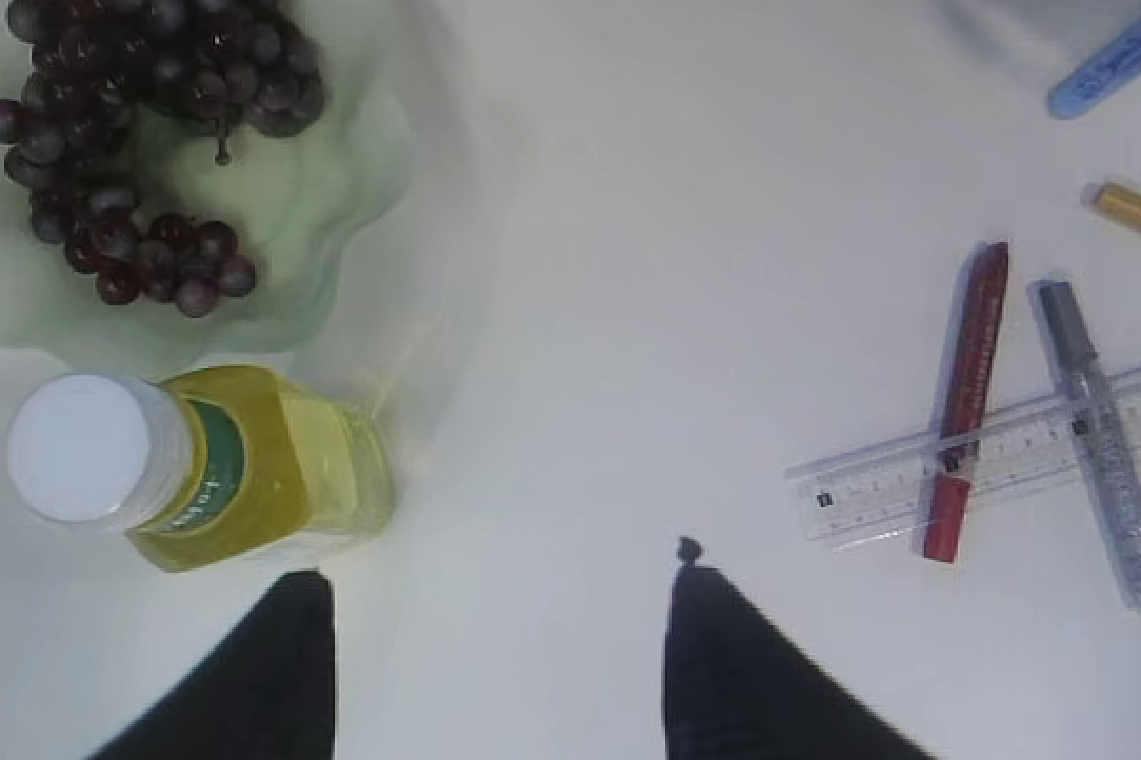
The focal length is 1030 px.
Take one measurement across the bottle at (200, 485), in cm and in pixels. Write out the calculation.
Actual span ≈ 6.0 cm
Endpoints: (198, 372), (202, 565)
Span in the image = √((202 - 198)² + (565 - 372)²) = 193 px
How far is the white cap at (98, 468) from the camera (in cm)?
25.8
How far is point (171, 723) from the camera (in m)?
0.09
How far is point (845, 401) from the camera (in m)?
0.43
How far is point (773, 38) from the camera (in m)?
0.46
